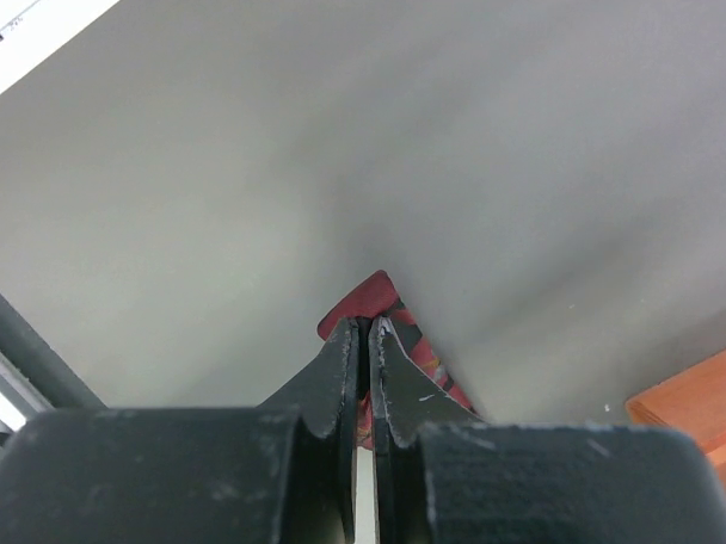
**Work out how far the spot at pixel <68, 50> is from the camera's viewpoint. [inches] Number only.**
8.3

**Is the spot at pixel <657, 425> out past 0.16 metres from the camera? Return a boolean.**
true

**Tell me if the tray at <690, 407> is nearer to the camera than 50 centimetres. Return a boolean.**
true

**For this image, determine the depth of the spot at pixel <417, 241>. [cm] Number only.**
23.9

